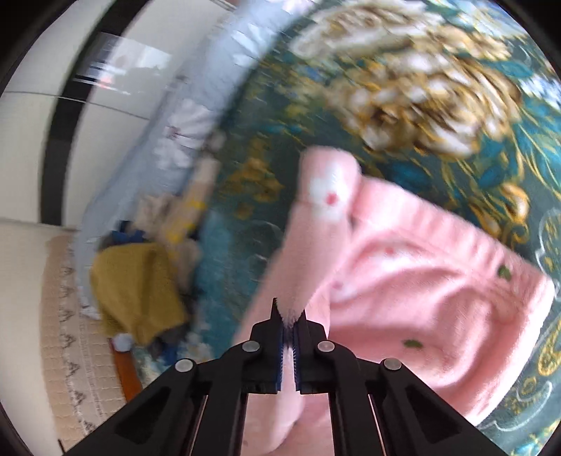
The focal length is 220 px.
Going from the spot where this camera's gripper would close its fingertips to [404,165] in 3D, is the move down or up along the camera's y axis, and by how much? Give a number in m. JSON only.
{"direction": "up", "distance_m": 0.119}

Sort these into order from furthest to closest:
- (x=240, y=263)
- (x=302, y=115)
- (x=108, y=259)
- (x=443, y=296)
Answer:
1. (x=108, y=259)
2. (x=240, y=263)
3. (x=302, y=115)
4. (x=443, y=296)

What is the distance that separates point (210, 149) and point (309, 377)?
0.502 m

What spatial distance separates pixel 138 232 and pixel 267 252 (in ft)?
1.315

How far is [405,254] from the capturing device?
0.515 feet

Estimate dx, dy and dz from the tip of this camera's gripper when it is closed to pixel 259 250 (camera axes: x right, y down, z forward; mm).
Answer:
(-37, -31, 190)

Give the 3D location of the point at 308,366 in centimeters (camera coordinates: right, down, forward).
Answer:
(0.9, 4.4, 7.1)

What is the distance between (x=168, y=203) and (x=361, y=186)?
1.621 ft

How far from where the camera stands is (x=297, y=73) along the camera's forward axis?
305 millimetres

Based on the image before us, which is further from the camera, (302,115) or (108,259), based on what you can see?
(108,259)

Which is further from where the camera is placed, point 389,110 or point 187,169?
point 187,169

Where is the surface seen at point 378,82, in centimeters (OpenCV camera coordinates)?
(12.3, -21.4, 19.9)

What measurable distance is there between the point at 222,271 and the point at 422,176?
1.139 ft

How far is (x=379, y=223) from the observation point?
16.8 centimetres

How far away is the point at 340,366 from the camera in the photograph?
0.065 meters

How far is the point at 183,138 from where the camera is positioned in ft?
1.423

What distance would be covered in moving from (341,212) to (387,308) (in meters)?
0.090

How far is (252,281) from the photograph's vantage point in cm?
32.5

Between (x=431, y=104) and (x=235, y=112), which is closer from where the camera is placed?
(x=431, y=104)

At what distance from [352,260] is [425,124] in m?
0.167

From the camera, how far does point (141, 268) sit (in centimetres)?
37.0

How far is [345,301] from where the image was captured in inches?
7.25

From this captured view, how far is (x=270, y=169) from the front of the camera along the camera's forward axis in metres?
0.322

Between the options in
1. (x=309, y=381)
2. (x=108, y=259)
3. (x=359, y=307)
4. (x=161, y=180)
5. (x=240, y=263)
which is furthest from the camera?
(x=161, y=180)

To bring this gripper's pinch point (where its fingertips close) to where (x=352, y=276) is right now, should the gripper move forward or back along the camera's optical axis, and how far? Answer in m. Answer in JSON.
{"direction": "forward", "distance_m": 0.050}

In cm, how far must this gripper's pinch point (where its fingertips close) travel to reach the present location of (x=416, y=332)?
11.5

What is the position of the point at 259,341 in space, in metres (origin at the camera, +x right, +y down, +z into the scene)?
(-0.010, 0.040, 0.084)
